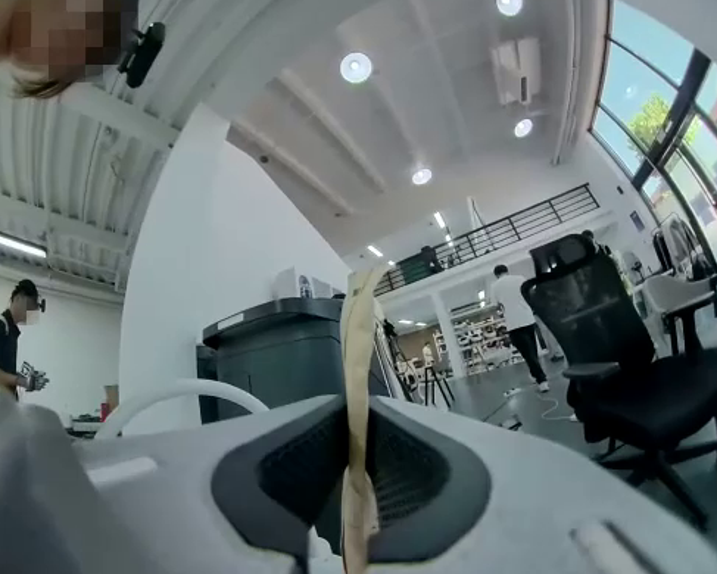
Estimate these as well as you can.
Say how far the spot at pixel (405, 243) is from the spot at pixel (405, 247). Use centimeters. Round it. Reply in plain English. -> distance from the spot at pixel (405, 243) to the spot at pixel (405, 247) is roughly 12 centimeters
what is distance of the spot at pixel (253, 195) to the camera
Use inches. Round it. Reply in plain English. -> The spot at pixel (253, 195) has a depth from the camera of 91 inches.
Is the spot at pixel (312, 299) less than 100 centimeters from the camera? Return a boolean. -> True
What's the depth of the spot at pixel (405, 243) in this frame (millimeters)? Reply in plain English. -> The camera sees the spot at pixel (405, 243) at a depth of 5999 millimeters.
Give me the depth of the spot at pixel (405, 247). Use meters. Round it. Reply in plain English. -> The estimated depth of the spot at pixel (405, 247) from the camera is 6.01 meters.
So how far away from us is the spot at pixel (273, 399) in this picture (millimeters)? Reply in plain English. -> Looking through the camera, the spot at pixel (273, 399) is about 530 millimeters away.
